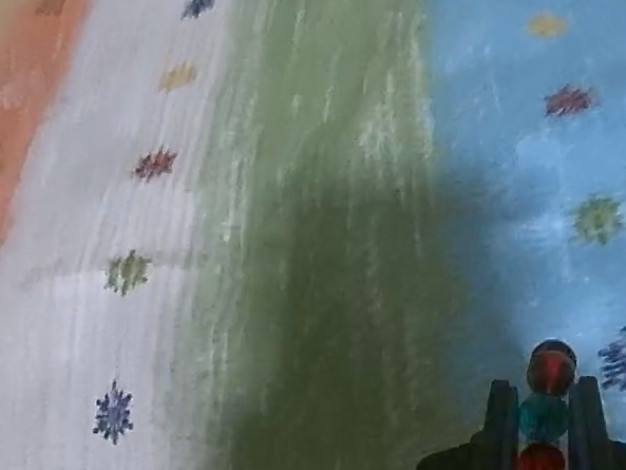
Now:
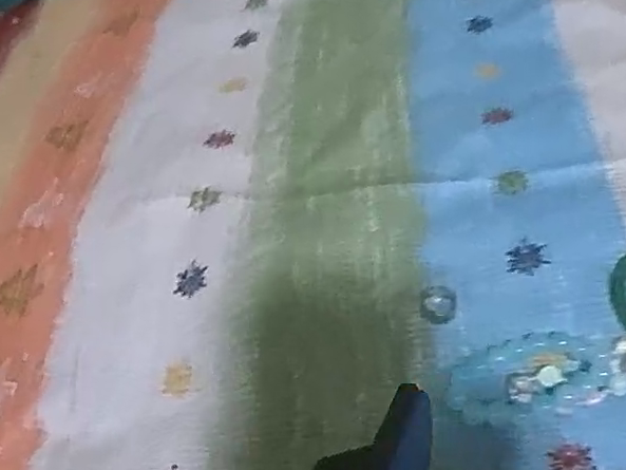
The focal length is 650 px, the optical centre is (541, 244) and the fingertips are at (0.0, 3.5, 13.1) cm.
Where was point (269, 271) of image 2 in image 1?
[223, 399]
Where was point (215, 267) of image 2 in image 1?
[144, 393]
